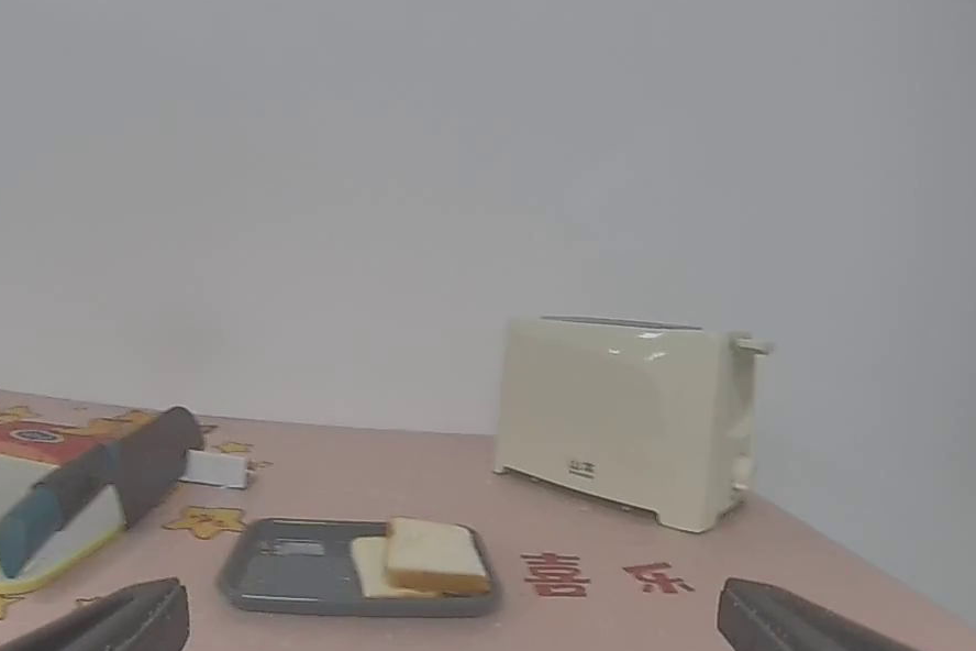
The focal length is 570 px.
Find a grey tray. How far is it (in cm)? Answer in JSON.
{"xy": [286, 566], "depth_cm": 32.9}
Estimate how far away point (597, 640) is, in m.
0.28
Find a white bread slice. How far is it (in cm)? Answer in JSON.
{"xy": [425, 554], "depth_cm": 31.6}
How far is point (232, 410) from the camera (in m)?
0.71
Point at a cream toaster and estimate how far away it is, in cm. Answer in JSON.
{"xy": [630, 414], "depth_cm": 46.1}
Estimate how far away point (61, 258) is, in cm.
69.5
